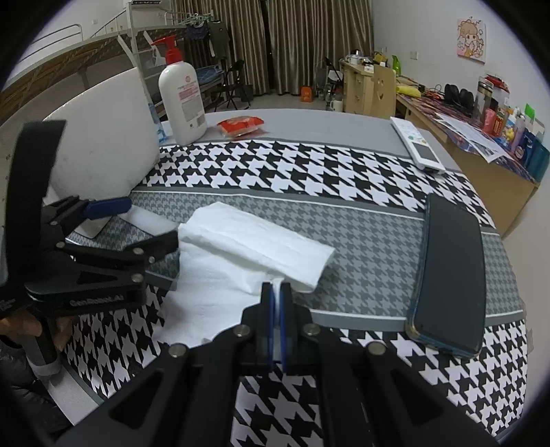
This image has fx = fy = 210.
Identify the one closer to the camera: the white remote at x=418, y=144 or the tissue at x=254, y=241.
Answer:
The nearer one is the tissue.
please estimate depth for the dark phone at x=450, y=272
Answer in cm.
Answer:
12.3cm, roughly.
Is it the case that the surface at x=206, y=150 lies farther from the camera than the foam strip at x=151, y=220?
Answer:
yes
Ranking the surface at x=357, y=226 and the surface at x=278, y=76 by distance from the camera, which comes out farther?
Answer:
The farther one is the surface at x=278, y=76.
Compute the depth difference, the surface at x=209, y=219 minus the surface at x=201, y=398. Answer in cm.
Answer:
The gap is 10.8cm.
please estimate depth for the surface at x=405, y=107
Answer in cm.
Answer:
It's 63.2cm away.
